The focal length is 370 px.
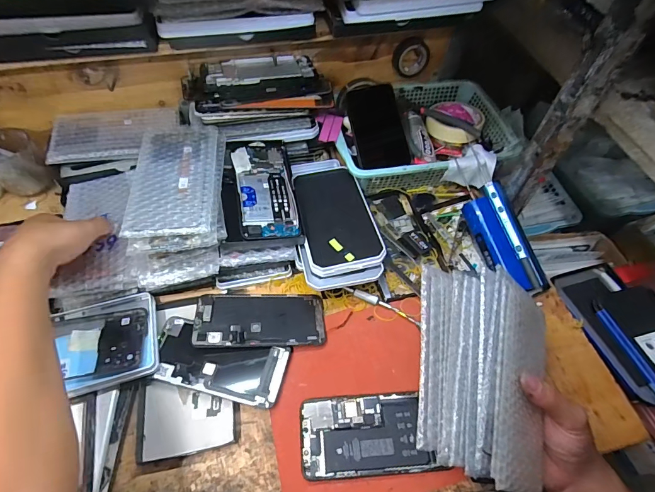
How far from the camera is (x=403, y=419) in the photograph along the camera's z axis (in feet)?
1.31

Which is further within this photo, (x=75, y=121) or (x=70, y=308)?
(x=75, y=121)

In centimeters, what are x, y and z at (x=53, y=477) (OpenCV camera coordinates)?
(-17.9, 15.1, 24.4)

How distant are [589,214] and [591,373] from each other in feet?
1.32

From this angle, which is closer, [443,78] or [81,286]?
[81,286]

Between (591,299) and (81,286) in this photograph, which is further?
(591,299)

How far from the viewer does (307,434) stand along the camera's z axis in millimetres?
392

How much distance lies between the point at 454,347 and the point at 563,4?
423 mm

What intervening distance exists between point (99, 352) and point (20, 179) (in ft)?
0.98

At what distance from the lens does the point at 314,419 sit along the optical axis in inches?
15.75

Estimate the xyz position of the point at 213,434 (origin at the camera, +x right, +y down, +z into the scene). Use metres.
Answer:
(-0.120, 0.200, 0.396)

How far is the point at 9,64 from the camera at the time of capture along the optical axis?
1.370 feet

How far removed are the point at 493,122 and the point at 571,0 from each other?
7.24 inches

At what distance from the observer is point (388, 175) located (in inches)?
20.76

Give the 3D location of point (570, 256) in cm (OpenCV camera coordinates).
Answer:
(40.3, 1.7, 62.1)

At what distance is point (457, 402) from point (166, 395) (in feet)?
1.01

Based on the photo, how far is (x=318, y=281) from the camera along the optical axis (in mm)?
451

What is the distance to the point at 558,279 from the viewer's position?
0.52 metres

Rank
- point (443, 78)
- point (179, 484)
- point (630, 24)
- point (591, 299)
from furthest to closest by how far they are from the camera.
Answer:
point (443, 78)
point (591, 299)
point (179, 484)
point (630, 24)

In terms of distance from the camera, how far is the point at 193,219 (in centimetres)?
40.0

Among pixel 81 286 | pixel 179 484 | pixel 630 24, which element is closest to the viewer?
pixel 630 24

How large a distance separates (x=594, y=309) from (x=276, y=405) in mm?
419

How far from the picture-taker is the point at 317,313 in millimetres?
471
